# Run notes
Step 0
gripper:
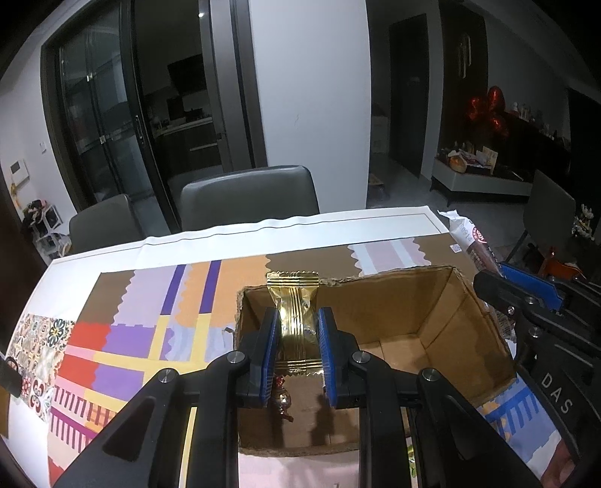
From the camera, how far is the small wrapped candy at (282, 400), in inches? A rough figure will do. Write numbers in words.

Ten inches

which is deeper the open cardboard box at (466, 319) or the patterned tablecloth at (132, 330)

The patterned tablecloth

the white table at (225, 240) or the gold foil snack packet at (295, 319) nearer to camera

The gold foil snack packet

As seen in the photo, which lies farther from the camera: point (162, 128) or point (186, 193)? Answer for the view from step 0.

Point (162, 128)

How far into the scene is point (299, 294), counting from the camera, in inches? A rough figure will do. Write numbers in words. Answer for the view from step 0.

Five inches

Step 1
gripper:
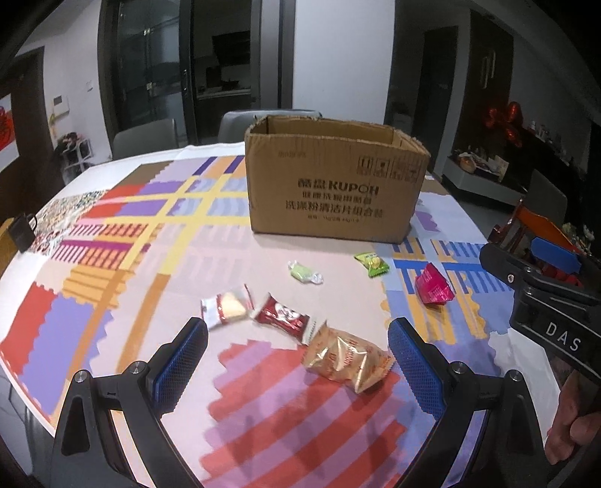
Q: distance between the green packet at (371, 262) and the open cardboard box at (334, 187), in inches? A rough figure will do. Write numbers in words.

Four inches

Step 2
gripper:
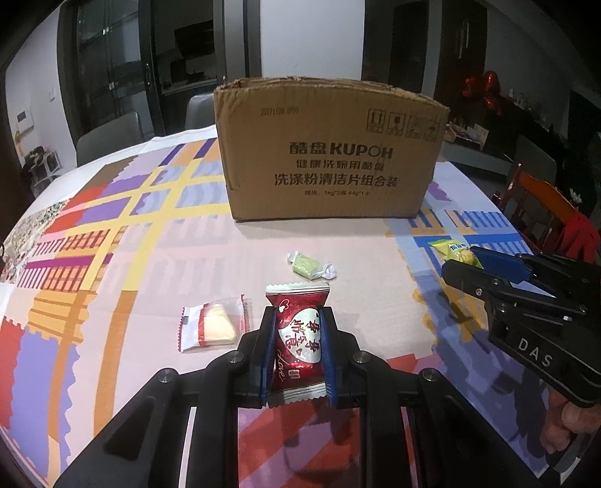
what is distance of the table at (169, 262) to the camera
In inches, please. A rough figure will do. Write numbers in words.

Nine inches

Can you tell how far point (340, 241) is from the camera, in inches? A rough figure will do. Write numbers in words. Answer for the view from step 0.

Nineteen inches

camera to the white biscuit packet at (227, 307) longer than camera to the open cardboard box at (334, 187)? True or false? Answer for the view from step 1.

False

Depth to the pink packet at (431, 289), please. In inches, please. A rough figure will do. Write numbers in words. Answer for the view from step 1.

Nine inches

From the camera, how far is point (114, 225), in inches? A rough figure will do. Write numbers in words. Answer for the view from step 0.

Twenty-four inches

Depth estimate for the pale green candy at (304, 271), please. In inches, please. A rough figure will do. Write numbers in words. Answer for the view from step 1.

Eleven inches

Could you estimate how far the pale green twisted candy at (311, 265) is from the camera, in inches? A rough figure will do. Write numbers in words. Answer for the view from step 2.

Eight inches

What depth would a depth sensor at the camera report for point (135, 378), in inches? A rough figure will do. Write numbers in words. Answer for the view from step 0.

Eleven inches

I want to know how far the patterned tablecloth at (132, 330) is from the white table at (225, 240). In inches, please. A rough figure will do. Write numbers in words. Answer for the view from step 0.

Twelve inches

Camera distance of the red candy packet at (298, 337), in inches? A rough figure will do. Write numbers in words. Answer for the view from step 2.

Four inches

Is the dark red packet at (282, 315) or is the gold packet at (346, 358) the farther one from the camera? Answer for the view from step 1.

The dark red packet

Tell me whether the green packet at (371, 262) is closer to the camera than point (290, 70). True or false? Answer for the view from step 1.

True

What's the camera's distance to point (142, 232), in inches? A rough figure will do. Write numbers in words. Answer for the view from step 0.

Twenty-six inches

